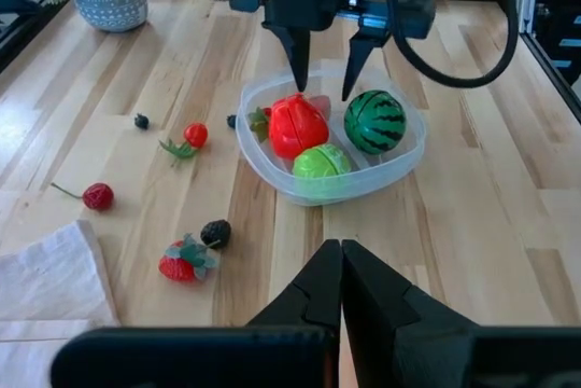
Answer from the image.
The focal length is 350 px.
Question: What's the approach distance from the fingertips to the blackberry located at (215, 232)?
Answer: ~16.9 cm

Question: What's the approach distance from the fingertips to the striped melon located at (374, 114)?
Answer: ~23.1 cm

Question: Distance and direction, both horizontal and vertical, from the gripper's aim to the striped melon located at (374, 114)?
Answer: right: 4.4 cm, then up: 1.7 cm

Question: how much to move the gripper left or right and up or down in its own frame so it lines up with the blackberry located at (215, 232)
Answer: left: 9.4 cm, then down: 7.3 cm

